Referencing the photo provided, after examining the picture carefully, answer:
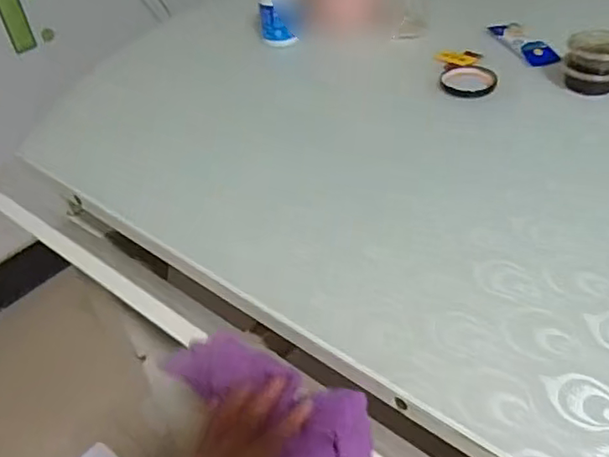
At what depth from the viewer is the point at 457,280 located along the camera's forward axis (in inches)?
19.15

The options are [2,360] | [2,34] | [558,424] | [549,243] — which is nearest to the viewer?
[558,424]

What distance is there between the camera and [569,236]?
513mm

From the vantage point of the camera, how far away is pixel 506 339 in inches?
17.21

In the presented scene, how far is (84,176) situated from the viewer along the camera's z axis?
2.478ft

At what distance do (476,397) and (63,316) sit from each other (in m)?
1.362

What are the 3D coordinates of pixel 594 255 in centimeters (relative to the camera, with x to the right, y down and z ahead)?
(23.4, 2.2, 48.3)

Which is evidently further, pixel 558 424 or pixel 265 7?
pixel 265 7

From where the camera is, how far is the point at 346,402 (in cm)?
40.7

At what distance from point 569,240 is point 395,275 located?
0.152 metres

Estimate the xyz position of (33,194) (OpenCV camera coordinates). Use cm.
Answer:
(-33.5, -4.2, 74.5)

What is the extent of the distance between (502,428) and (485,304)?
0.107 m

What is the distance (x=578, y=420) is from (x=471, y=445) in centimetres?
7.0

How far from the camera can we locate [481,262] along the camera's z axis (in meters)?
0.497

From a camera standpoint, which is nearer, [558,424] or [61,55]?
[558,424]

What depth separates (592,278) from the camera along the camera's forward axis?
0.465 metres

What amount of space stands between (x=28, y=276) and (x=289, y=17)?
113.7cm

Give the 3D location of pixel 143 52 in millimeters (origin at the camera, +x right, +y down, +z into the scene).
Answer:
(-211, -232, 787)

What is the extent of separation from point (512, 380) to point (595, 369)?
5.7cm

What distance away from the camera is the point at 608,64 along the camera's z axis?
647mm

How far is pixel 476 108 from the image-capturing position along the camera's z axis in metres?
0.700

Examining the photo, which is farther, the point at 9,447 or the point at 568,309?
the point at 9,447

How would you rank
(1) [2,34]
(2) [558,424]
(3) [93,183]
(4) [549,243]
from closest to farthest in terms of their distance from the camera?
(2) [558,424] < (4) [549,243] < (3) [93,183] < (1) [2,34]
